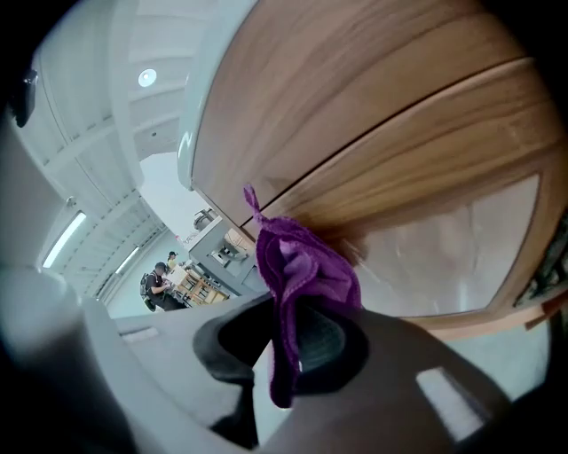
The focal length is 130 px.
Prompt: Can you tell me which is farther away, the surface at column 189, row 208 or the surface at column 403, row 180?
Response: The surface at column 189, row 208.

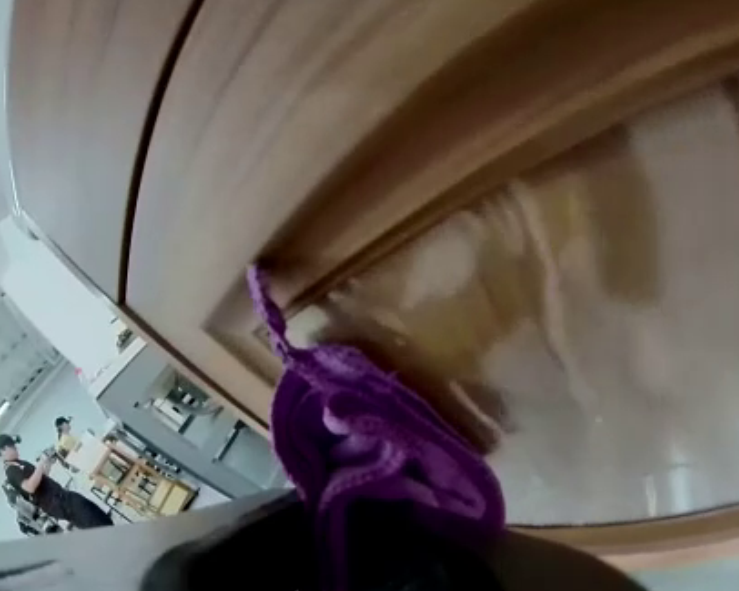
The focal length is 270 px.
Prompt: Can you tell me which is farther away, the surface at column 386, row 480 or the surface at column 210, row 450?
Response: The surface at column 210, row 450.

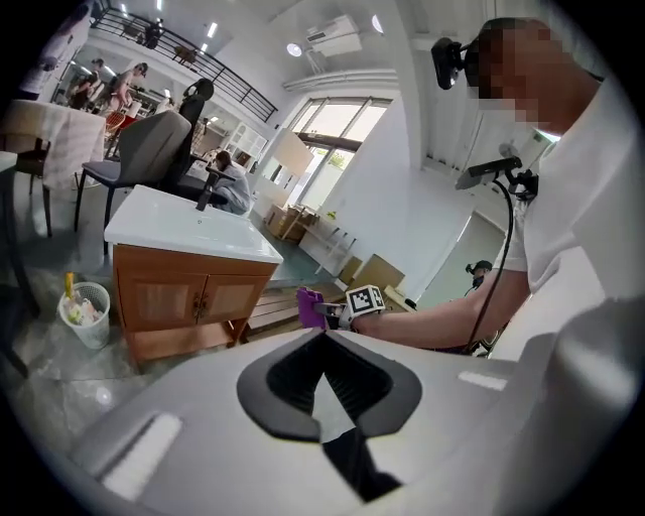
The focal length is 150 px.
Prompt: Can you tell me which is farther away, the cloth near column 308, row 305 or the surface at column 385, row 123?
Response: The surface at column 385, row 123.

